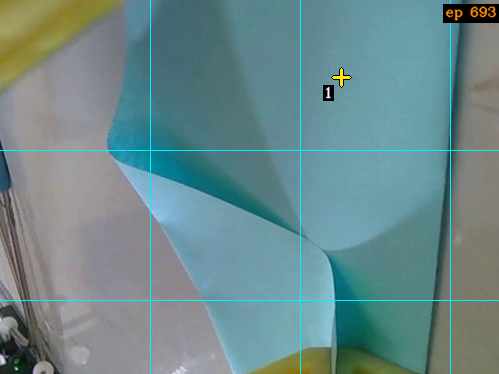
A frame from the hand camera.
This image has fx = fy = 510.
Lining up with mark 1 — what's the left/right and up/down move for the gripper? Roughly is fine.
0 centimeters to the right; 5 centimeters up
